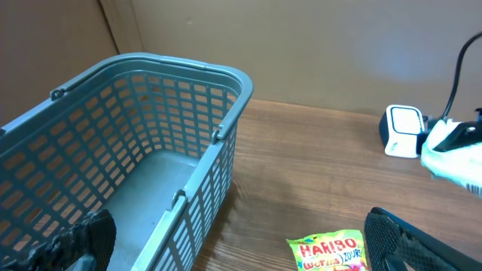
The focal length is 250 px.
Pointing the fingers straight at the candy bag at column 330, row 251 calls for a shift of 6 inches right and 12 inches down.
Measured along the approach axis, the fingertips are short of the candy bag at column 330, row 251 by 9 inches.
